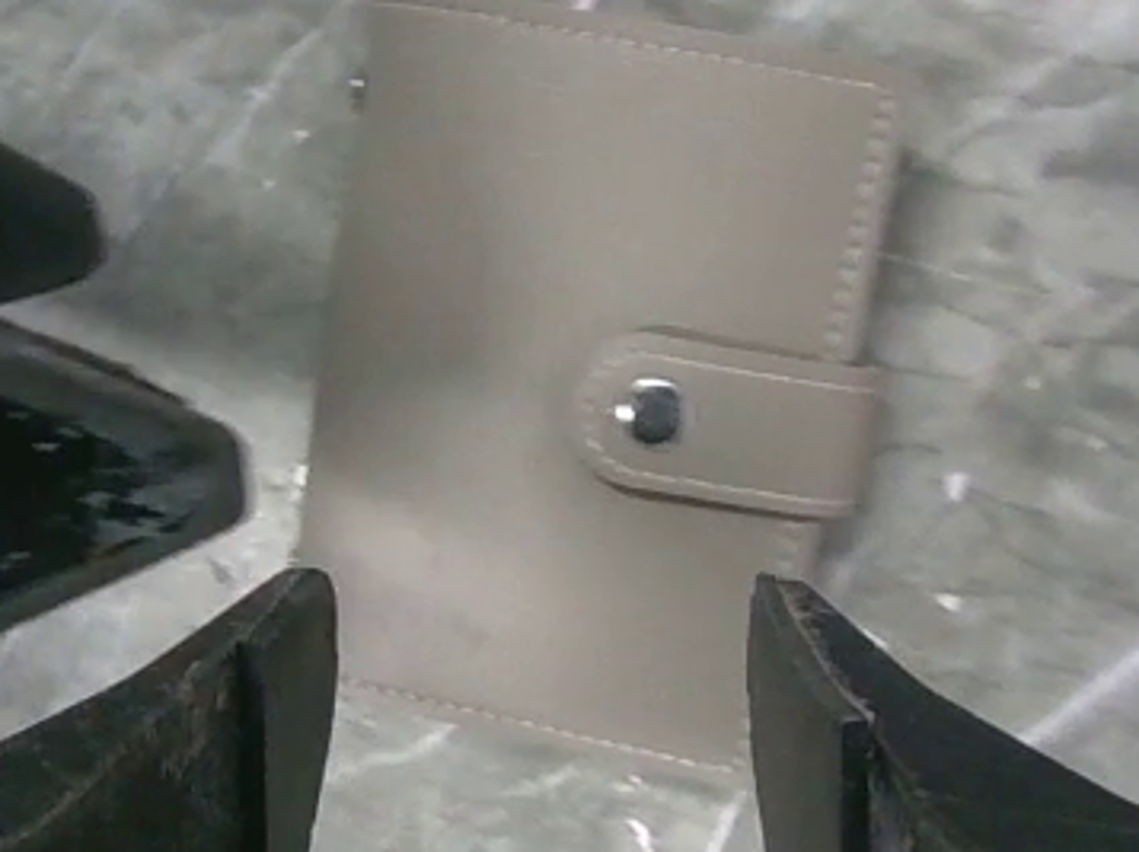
Seen from the camera, the card holder lies at a depth of 0.193 metres.
The estimated width of the card holder is 0.081 metres.
